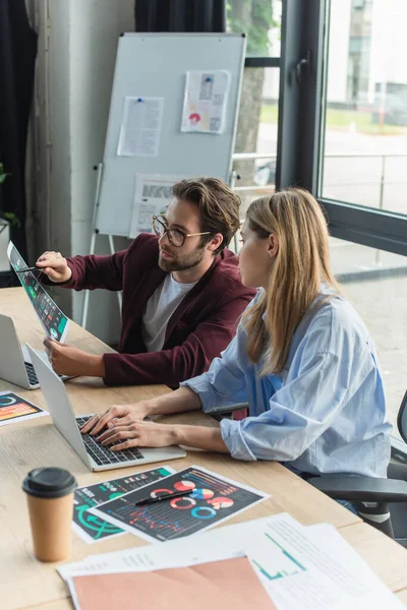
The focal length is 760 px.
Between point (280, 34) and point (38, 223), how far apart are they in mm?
1785

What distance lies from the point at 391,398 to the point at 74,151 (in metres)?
2.04

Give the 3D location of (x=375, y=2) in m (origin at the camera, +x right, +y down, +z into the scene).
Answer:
(0.68, -1.20, 3.02)

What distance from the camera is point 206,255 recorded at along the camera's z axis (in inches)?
86.8

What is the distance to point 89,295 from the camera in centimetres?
414

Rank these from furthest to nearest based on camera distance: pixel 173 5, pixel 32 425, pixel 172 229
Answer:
pixel 173 5
pixel 172 229
pixel 32 425

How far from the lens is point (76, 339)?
2.37 metres

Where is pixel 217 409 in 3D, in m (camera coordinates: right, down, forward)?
(0.03, 0.26, 1.88)

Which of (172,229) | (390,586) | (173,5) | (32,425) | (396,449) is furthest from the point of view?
(173,5)

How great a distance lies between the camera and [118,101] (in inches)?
148

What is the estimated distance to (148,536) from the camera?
124 centimetres

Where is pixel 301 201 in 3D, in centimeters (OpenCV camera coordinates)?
(21, -23, 167)

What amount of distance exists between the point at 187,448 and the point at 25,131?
3.05 metres

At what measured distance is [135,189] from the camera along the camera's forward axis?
3748 millimetres

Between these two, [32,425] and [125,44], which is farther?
[125,44]

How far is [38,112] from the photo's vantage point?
4215 millimetres

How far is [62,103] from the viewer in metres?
3.98

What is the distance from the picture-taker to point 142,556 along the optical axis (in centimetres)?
118

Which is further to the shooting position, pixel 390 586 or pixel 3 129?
pixel 3 129

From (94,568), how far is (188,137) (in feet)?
8.92

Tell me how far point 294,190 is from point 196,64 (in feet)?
6.76

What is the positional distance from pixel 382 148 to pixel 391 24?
0.47 meters

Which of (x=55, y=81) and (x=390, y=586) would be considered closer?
(x=390, y=586)
